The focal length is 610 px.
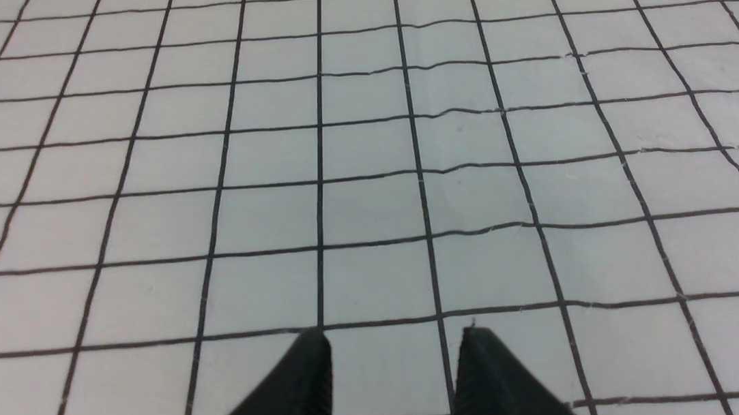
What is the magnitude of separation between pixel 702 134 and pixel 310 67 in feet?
0.682

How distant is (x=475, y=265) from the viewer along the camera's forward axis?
260 mm

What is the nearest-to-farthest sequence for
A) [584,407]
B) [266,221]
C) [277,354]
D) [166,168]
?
[584,407]
[277,354]
[266,221]
[166,168]

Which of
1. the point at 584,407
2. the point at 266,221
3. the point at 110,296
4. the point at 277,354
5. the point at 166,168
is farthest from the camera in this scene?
the point at 166,168

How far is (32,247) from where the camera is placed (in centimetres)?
28.2

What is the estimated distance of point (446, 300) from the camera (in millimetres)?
250

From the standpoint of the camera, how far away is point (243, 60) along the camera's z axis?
361mm

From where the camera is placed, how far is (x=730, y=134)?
0.299 m

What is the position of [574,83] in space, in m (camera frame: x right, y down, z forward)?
(0.110, -0.067, 0.330)

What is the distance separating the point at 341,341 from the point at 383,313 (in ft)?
0.068

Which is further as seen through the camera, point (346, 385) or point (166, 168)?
point (166, 168)

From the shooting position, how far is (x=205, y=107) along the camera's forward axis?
33.7cm

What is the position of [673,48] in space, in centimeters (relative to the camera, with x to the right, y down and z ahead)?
(16.9, -8.9, 34.3)

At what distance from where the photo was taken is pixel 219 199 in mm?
294

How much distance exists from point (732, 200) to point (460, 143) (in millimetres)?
125

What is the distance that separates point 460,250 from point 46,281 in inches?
7.06

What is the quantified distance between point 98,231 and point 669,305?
24.8 cm

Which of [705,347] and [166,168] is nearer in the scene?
[705,347]

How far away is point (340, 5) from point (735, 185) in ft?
0.806

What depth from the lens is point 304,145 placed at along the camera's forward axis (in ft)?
1.027

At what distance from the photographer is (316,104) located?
13.07 inches

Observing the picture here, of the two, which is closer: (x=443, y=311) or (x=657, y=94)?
(x=443, y=311)

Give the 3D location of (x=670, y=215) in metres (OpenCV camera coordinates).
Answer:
(0.132, 0.004, 0.270)
